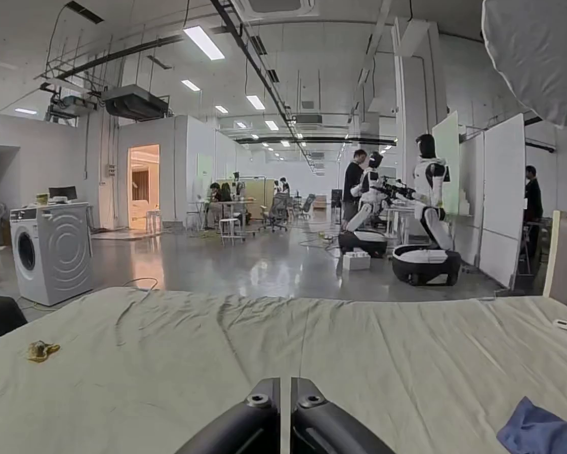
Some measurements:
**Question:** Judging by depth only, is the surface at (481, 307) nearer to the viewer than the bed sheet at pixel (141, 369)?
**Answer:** no

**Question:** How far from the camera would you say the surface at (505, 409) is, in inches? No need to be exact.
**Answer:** Estimated at 14 in.

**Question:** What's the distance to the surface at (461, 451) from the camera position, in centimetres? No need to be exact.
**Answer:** Close to 29 cm.

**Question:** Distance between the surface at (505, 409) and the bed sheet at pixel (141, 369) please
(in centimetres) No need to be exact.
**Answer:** My estimate is 76 cm.

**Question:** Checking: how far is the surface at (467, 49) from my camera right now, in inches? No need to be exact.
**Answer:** The depth is 210 in.

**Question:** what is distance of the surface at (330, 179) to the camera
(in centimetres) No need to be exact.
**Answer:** The depth is 724 cm.

